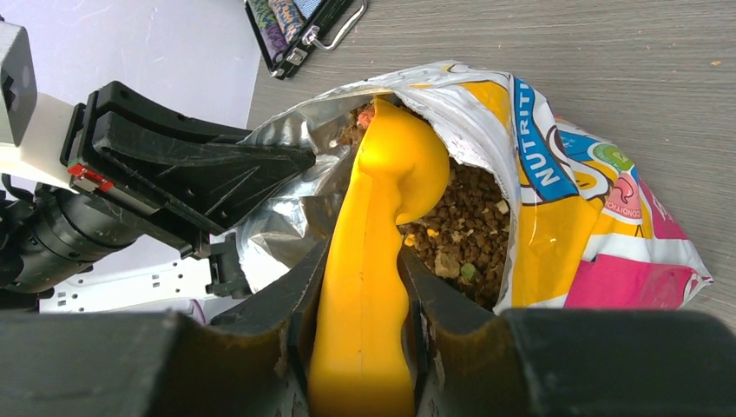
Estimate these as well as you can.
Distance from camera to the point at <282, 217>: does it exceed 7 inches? Yes.
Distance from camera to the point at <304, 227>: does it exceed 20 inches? No.
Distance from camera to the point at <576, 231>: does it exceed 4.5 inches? Yes.
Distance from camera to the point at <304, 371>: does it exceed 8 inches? No.
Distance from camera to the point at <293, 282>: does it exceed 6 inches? No.
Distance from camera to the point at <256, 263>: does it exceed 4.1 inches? Yes.
